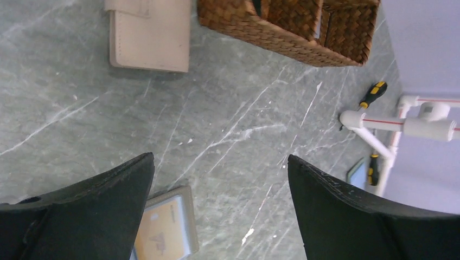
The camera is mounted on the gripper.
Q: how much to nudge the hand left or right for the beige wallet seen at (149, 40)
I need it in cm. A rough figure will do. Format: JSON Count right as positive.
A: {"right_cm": -7}
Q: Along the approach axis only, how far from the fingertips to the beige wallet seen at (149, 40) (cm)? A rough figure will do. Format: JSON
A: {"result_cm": 11}
